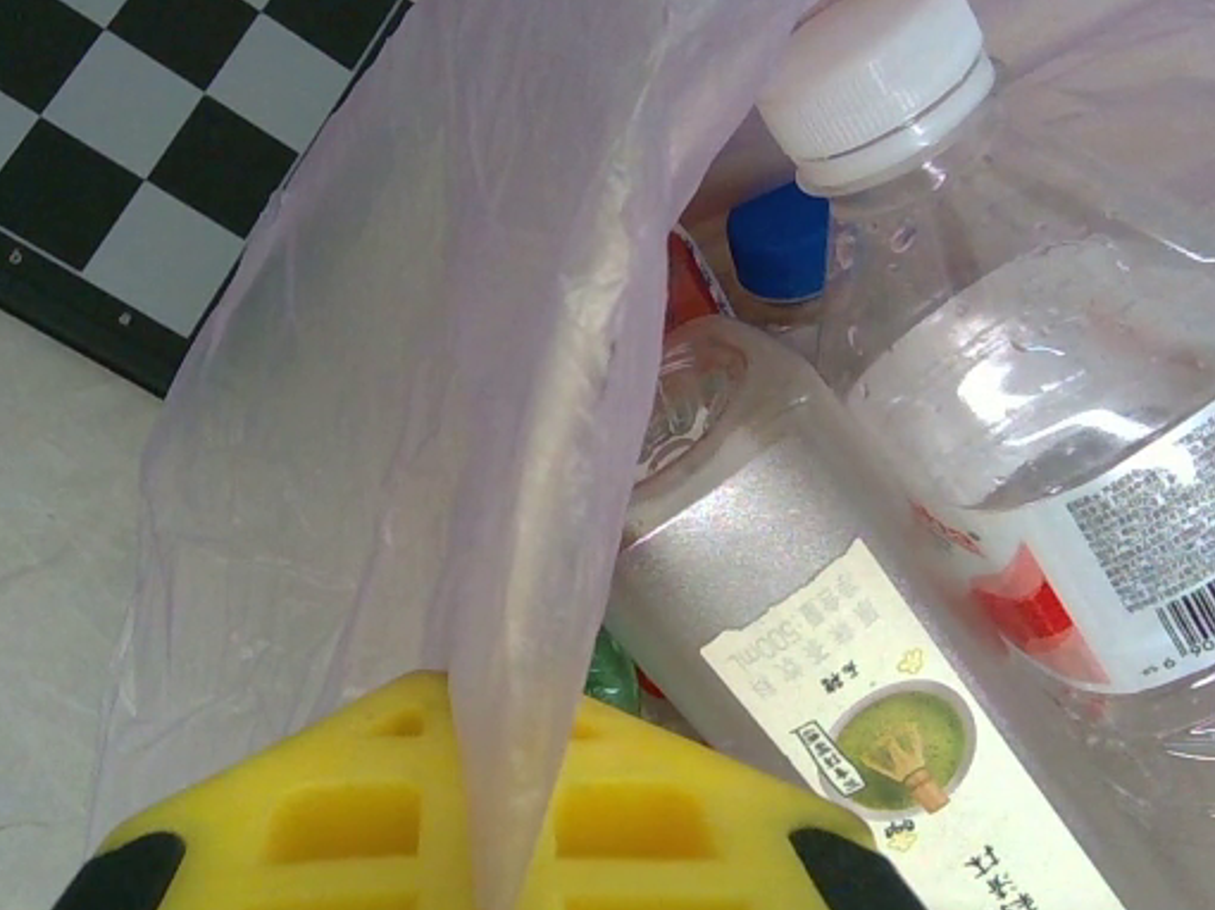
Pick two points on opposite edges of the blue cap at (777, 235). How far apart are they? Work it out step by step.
Real span ≈ 2.2 cm
Edges: (777, 189), (777, 301)
Span in the image = 301 − 189 = 112 px
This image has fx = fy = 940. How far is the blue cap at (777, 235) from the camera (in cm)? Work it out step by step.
Distance from the camera = focal length × real span / span in the image = 940 × 2.2 / 112 = 18.5 cm
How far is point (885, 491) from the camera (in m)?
0.159
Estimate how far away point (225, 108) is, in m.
0.338
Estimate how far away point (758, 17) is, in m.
0.103
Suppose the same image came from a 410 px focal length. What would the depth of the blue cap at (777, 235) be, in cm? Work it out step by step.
Distance from the camera = focal length × real span / span in the image = 410 × 2.2 / 112 = 8.1 cm
